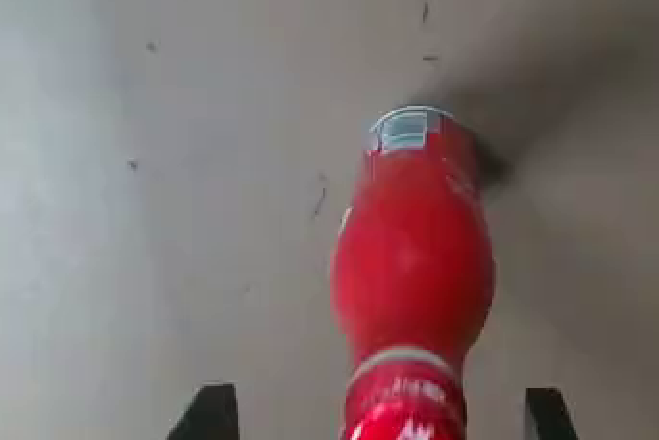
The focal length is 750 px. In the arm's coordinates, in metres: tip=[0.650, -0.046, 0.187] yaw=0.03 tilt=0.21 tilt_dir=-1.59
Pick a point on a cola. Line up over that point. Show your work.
Cola: at (414, 268)
Going straight down, the gripper lands at: (385, 405)
Gap right in the image ≈ 0.005 m
Gap up in the image ≈ 0.012 m
Image right, in the arm's axes = (cos(yaw), sin(yaw)) = (cos(0.03), sin(0.03)) = (1.000, 0.030)
Image up, in the arm's axes = (-sin(yaw), cos(yaw)) = (-0.030, 1.000)
Move = gap right * image right + gap up * image up = 0.005 * (1.000, 0.030) + 0.012 * (-0.030, 1.000) = (0.005, 0.012) m
Goal = tip + move = (0.650, -0.046) + (0.005, 0.012) = (0.655, -0.034) m
Distance to move = sqrt(0.005^2 + 0.012^2) = 0.013 m
Lined up to begin with (within 0.02 m)? 0.013 < 0.02, so yes
